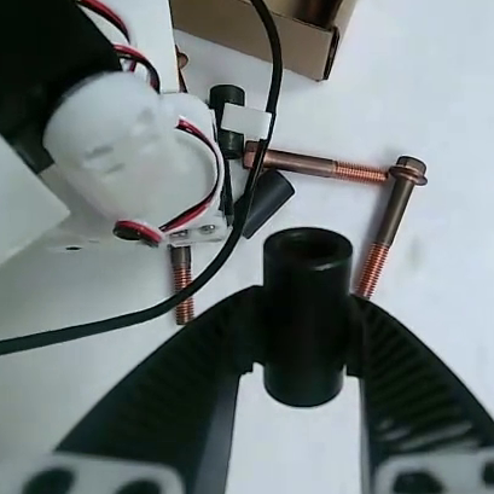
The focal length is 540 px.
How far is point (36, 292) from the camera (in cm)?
26.1
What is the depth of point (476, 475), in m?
0.08
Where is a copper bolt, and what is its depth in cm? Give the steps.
Pixel: (410, 172)
Opposite edges: (362, 270), (416, 158)
Apparent size = sqrt((416 - 362)^2 + (270 - 158)^2) = 124 px
Physical size ≈ 6.0 cm
Distance from the camera = focal length * physical size / apparent size = 540 * 6.0 / 124 = 26.1 cm
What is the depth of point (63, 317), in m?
0.26
